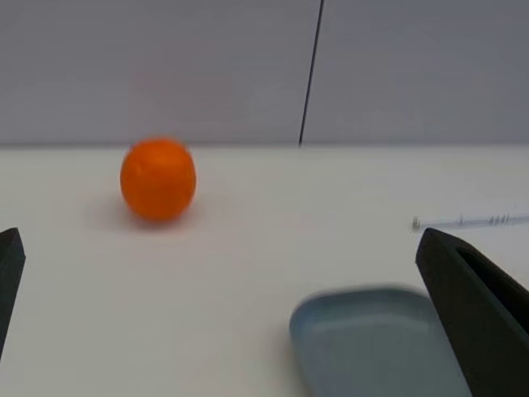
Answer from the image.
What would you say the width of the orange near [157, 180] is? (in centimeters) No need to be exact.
Around 7 centimeters.

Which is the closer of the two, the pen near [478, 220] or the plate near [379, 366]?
The plate.

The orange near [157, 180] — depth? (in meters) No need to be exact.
Around 0.48 meters.

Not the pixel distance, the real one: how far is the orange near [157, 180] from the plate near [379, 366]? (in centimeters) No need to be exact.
Around 25 centimeters.

